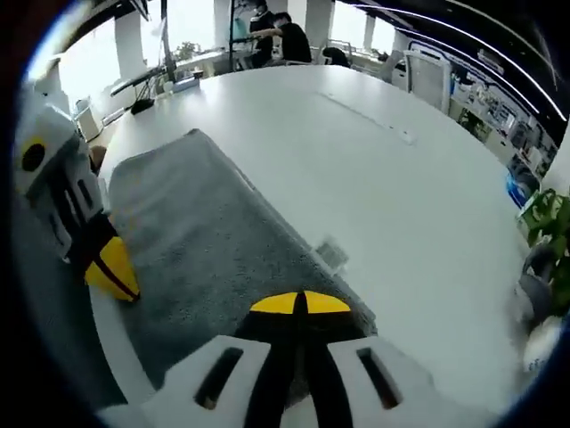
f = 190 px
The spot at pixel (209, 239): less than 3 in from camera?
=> No.
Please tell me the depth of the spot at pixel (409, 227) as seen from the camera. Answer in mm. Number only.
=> 185
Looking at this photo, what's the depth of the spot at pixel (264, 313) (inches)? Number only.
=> 3.1
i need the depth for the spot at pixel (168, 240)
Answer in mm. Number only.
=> 148
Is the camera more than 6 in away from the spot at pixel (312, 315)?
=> No.
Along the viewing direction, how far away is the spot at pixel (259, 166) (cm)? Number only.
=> 22.9
